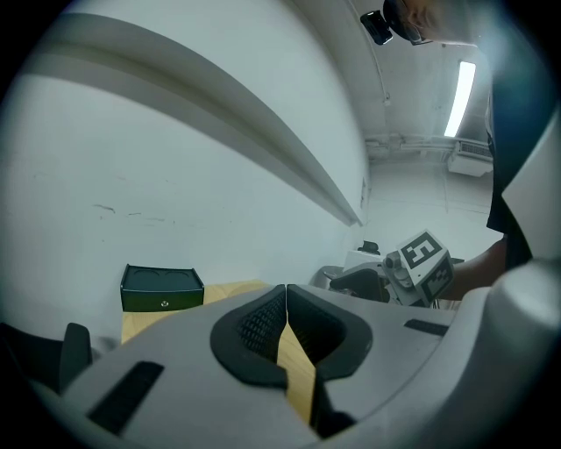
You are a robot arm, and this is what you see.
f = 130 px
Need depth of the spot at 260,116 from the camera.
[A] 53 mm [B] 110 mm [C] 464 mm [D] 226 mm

[C] 464 mm

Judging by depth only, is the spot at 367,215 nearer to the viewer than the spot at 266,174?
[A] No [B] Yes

[A] No

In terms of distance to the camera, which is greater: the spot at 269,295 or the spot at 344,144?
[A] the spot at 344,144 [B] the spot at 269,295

[A] the spot at 344,144

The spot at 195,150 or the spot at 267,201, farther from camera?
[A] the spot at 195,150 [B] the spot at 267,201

[B] the spot at 267,201

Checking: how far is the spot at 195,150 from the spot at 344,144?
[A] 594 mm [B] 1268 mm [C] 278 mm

[B] 1268 mm

